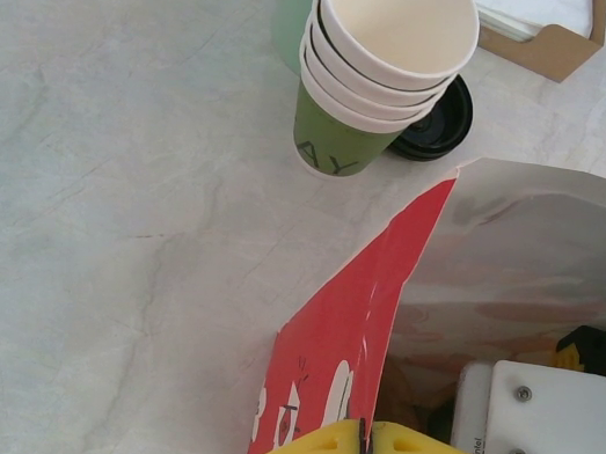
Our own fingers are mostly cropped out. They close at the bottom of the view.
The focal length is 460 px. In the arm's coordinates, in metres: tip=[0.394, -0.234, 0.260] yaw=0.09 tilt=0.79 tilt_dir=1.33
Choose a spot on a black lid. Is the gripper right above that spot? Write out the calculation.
Black lid: at (433, 136)
Spot straight below the gripper: (258, 421)
Gap right in the picture: about 0.132 m
Gap up in the picture: about 0.232 m
Picture right, in the arm's axes = (cos(yaw), sin(yaw)) = (cos(0.09), sin(0.09)) = (0.996, 0.090)
Picture up, in the arm's axes = (-sin(yaw), cos(yaw)) = (-0.090, 0.996)
Move = gap right * picture right + gap up * picture up = 0.132 * (0.996, 0.090) + 0.232 * (-0.090, 0.996) = (0.111, 0.243) m
Target = tip + move = (0.394, -0.234) + (0.111, 0.243) = (0.505, 0.009) m
Distance to move = sqrt(0.111^2 + 0.243^2) = 0.267 m
Lined up (within 0.02 m)? 0.267 >= 0.02, so no
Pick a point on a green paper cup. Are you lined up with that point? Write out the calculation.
Green paper cup: at (338, 140)
Spot straight below the gripper: (258, 421)
Gap right in the picture: about 0.035 m
Gap up in the picture: about 0.178 m
Picture right, in the arm's axes = (cos(yaw), sin(yaw)) = (cos(0.09), sin(0.09)) = (0.996, 0.090)
Picture up, in the arm's axes = (-sin(yaw), cos(yaw)) = (-0.090, 0.996)
Move = gap right * picture right + gap up * picture up = 0.035 * (0.996, 0.090) + 0.178 * (-0.090, 0.996) = (0.019, 0.180) m
Target = tip + move = (0.394, -0.234) + (0.019, 0.180) = (0.413, -0.054) m
Distance to move = sqrt(0.019^2 + 0.180^2) = 0.181 m
Lined up (within 0.02 m)? 0.181 >= 0.02, so no
